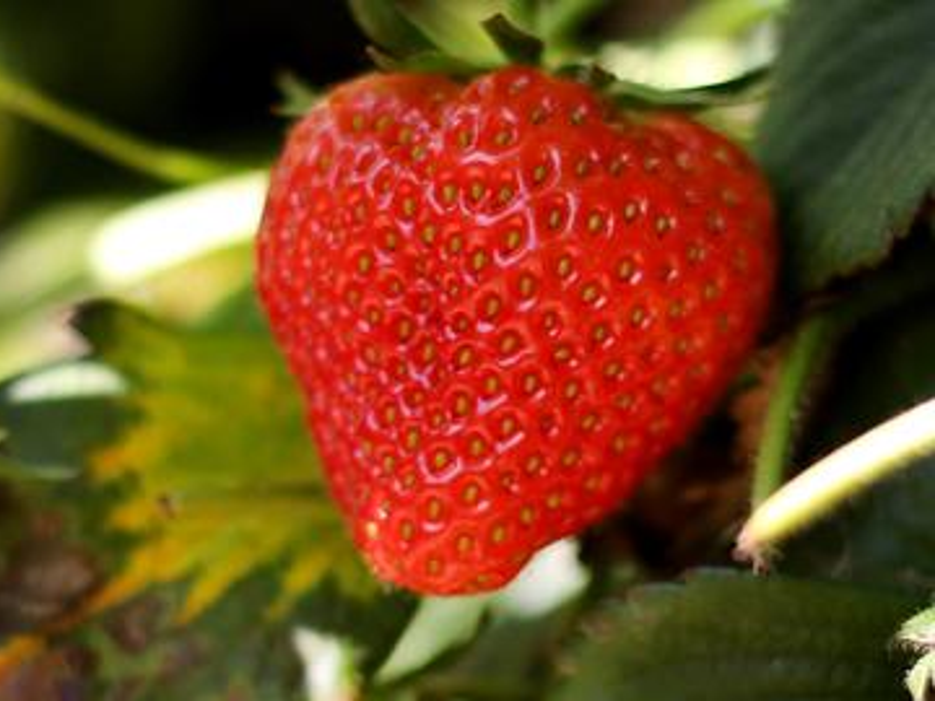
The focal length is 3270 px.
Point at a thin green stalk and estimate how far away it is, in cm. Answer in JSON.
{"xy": [788, 403], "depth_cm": 22.4}
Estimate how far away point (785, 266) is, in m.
0.226
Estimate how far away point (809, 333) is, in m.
0.228
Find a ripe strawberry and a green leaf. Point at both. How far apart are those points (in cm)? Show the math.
Ripe strawberry: at (502, 307), depth: about 21.7 cm
Green leaf: at (214, 463), depth: about 24.7 cm
Gap in the image plane: about 2.3 cm
Depth gap = 24.7 - 21.7 = 3.0 cm
Distance = sqrt(gap in the image plane^2 + depth gap^2) = sqrt(2.3^2 + 3.0^2) = 3.8 cm
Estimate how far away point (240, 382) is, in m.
0.250
